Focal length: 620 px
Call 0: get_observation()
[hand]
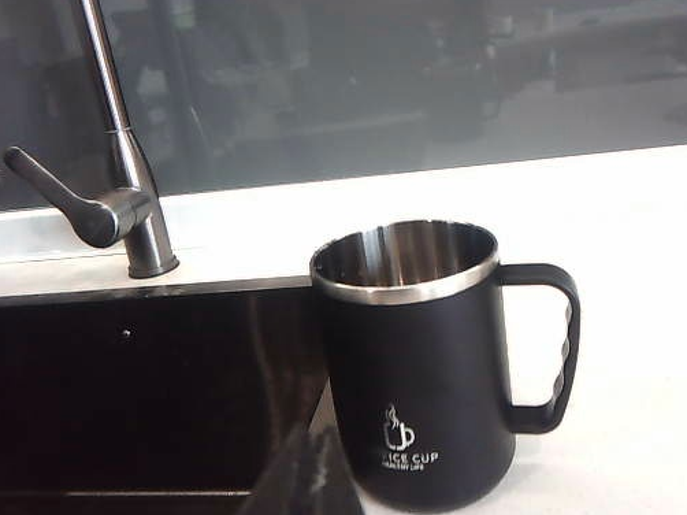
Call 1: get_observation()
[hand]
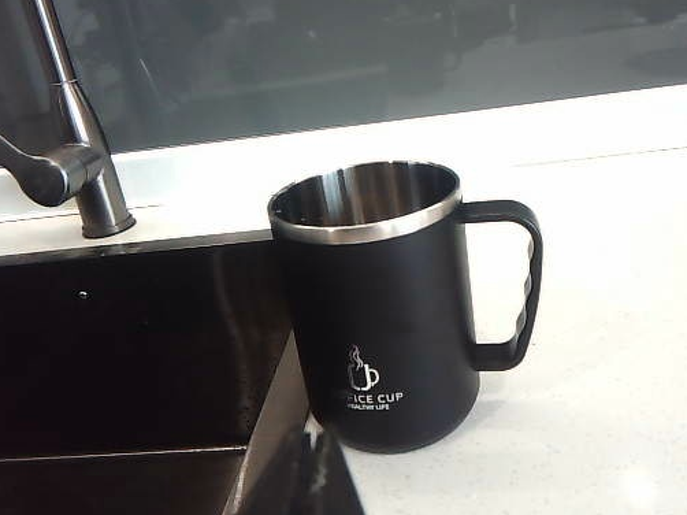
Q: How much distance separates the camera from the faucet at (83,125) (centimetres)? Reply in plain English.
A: It's 56.2 cm away.
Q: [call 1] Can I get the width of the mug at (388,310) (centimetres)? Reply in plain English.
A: Just about 10.8 cm.
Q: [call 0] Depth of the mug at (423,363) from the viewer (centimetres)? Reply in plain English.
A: Its depth is about 24.6 cm.
